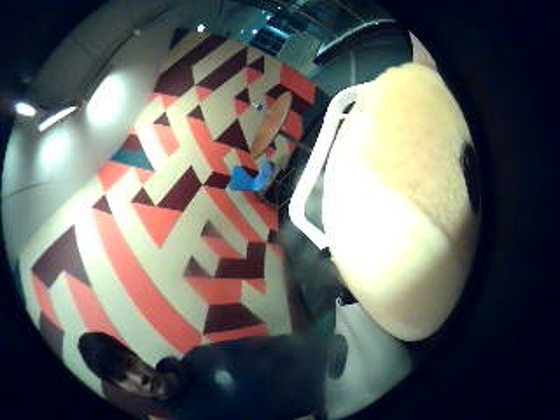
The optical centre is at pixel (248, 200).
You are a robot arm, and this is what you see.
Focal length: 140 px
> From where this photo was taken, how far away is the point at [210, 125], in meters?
It's about 2.160 meters away.
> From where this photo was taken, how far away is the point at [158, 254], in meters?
It's about 1.058 meters away.
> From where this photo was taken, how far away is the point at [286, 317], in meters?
It's about 1.110 meters away.
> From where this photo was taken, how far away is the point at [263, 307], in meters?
It's about 1.128 meters away.
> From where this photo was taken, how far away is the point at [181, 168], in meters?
It's about 2.031 meters away.
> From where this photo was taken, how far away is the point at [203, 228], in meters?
It's about 1.597 meters away.
